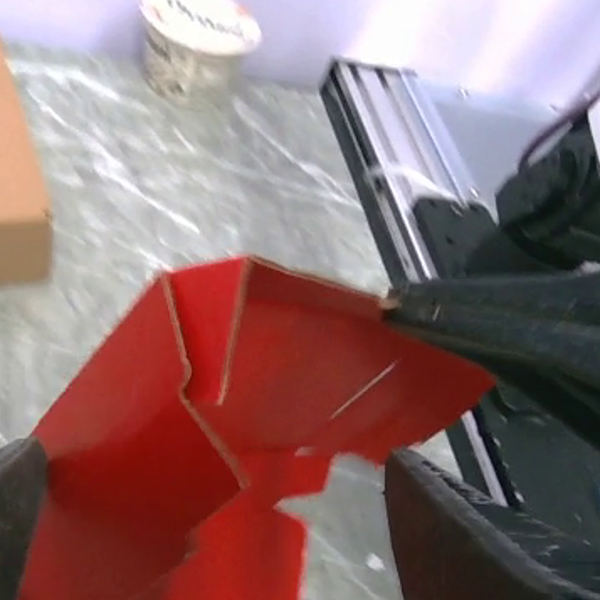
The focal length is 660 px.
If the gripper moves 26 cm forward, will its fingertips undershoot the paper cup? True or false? True.
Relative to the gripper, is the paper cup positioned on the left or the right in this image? left
